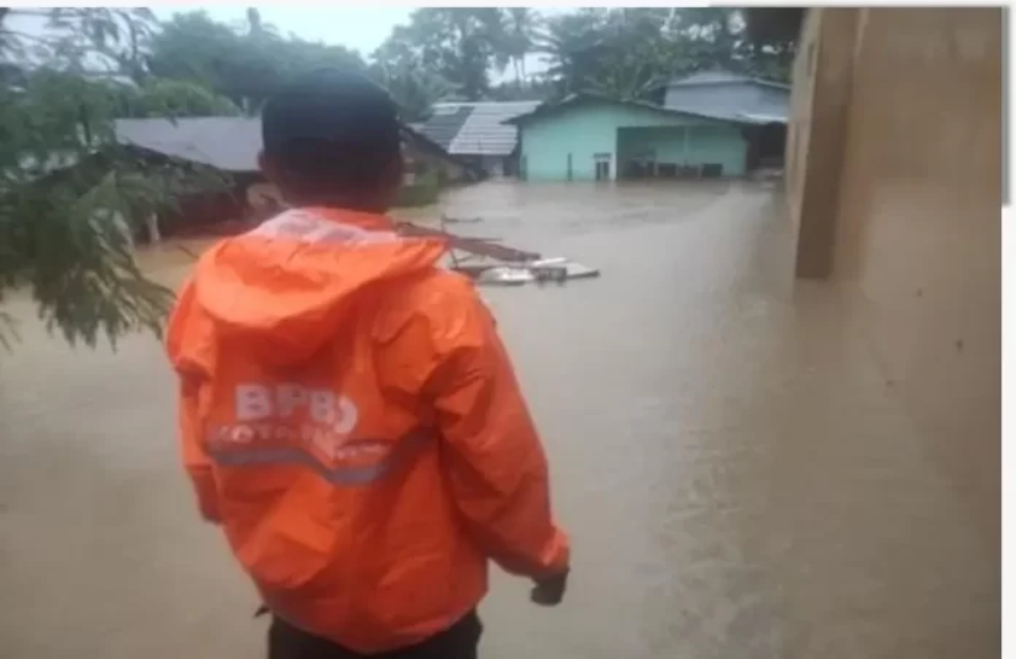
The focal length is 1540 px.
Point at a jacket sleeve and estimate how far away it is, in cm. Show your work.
Location: (492, 449)
Edges: (457, 314), (533, 577)
Size in pixels = sqrt((533 - 457)^2 + (577 - 314)^2) = 274 px
Physical size ≈ 44.9 cm
Distance = focal length * physical size / size in pixels = 1540 * 44.9 / 274 = 252.4 cm
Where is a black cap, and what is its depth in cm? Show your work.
Location: (330, 111)
Edges: (262, 113), (397, 110)
Size in pixels = sqrt((397 - 262)^2 + (113 - 110)^2) = 135 px
Physical size ≈ 22.7 cm
Distance = focal length * physical size / size in pixels = 1540 * 22.7 / 135 = 258.9 cm
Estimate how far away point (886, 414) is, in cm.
355.0
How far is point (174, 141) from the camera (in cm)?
356.2
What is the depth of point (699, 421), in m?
3.630
